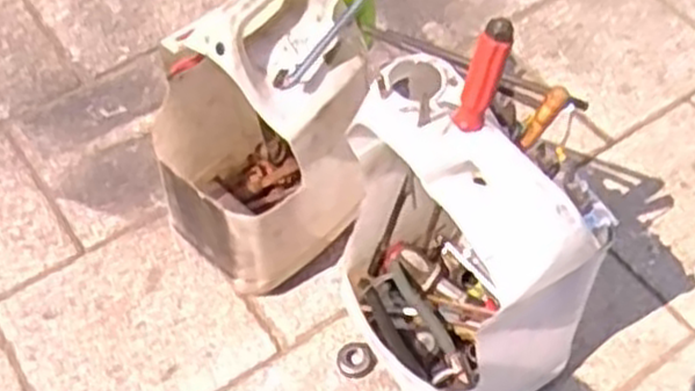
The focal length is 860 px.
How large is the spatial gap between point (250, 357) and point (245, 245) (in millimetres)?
138

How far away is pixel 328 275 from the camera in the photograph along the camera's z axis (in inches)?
38.89

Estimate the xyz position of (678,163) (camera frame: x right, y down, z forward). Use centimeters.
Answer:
(41.0, -4.0, 106.5)

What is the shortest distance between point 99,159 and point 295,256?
1.075 feet

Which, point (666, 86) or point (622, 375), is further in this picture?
point (666, 86)

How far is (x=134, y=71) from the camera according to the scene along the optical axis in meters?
1.201

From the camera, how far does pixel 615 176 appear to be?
105.9cm

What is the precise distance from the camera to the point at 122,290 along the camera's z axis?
1001mm

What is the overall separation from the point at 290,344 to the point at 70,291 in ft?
0.885

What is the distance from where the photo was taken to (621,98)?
1131 millimetres

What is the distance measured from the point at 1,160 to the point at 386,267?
0.529m

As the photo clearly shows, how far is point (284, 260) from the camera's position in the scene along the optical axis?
943mm

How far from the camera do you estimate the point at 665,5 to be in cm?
121.3

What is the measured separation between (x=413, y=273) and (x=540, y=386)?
7.06 inches

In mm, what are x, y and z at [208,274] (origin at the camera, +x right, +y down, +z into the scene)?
(-161, 91, 992)

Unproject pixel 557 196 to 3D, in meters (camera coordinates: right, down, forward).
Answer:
(0.155, 0.001, 0.632)

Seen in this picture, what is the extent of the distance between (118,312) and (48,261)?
0.121 metres

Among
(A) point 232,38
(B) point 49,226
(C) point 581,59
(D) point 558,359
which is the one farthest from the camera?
(C) point 581,59

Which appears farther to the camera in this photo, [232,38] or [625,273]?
[625,273]

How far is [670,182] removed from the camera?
105.0 centimetres

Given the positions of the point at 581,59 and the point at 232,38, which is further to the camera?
the point at 581,59

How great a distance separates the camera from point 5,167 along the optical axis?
110.6 cm

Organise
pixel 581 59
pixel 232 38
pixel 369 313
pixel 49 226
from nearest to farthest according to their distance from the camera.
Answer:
pixel 232 38, pixel 369 313, pixel 49 226, pixel 581 59
